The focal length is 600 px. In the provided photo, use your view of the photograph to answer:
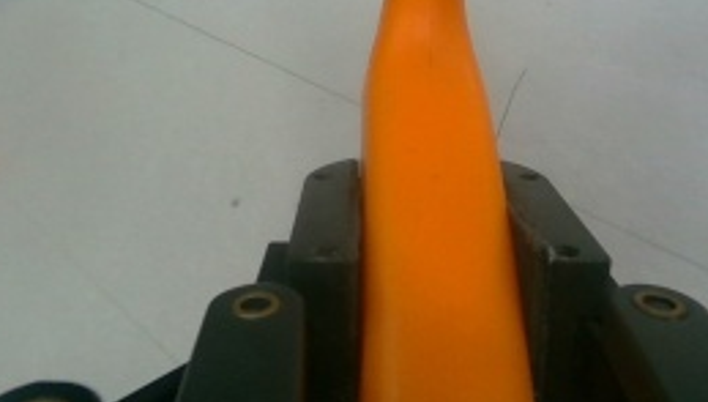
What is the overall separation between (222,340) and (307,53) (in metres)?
0.156

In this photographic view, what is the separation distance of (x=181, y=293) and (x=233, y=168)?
0.140 feet

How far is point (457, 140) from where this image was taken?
9.4cm

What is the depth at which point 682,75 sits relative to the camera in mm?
161

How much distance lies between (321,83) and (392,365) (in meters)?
0.136

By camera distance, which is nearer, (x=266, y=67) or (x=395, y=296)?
(x=395, y=296)

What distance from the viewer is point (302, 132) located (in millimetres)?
190

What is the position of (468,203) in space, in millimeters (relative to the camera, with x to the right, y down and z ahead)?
(17, 0, 88)

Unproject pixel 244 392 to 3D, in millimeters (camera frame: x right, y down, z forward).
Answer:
(-10, 18, 57)

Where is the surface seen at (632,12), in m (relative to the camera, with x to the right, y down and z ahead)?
(0.085, -0.057, 0.175)

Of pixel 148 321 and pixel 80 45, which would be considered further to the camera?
pixel 80 45

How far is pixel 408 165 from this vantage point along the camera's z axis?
92 millimetres

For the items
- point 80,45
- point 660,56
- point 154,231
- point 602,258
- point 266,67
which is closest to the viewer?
point 602,258

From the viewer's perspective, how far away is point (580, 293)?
0.246 ft

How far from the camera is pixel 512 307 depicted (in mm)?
81

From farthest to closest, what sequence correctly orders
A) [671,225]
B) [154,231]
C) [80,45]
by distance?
1. [80,45]
2. [154,231]
3. [671,225]

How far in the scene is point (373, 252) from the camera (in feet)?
0.283

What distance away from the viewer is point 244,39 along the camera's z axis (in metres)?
0.219

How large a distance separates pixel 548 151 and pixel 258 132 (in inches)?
3.60

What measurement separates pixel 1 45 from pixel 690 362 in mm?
290

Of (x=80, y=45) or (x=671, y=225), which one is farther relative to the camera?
(x=80, y=45)

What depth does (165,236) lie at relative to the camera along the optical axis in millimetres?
186
